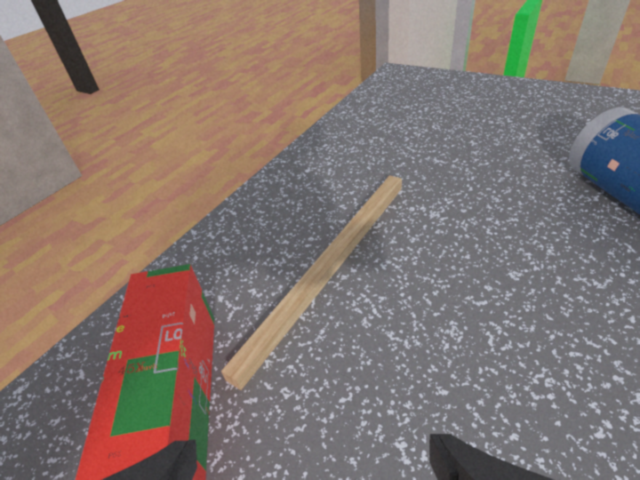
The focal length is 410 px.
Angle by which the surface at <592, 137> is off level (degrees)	59 degrees
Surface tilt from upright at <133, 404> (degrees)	90 degrees
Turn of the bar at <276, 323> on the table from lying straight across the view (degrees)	57 degrees
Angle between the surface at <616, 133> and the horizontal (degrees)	38 degrees
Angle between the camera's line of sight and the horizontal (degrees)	42 degrees
